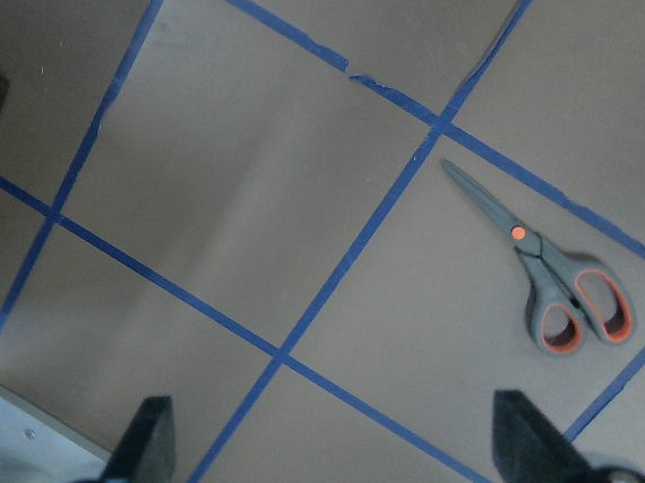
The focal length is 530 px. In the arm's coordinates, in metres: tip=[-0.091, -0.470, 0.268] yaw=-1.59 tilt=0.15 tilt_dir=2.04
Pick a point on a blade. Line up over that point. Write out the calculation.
Blade: at (500, 216)
Going straight down, the gripper lands at: (352, 225)
Offset right in the image ≈ 0.115 m
Offset up in the image ≈ 0.008 m
Image right, in the arm's axes = (cos(yaw), sin(yaw)) = (cos(-1.59), sin(-1.59)) = (-0.019, -1.000)
Image up, in the arm's axes = (-sin(yaw), cos(yaw)) = (1.000, -0.019)
Move = offset right × image right + offset up × image up = 0.115 × (-0.019, -1.000) + 0.008 × (1.000, -0.019) = (0.006, -0.115) m
Target = tip + move = (-0.091, -0.470) + (0.006, -0.115) = (-0.085, -0.585) m
Distance to move = √(0.006² + (-0.115)²) = 0.115 m
Lined up to begin with (within 0.02 m)? 0.115 ≥ 0.02, so no
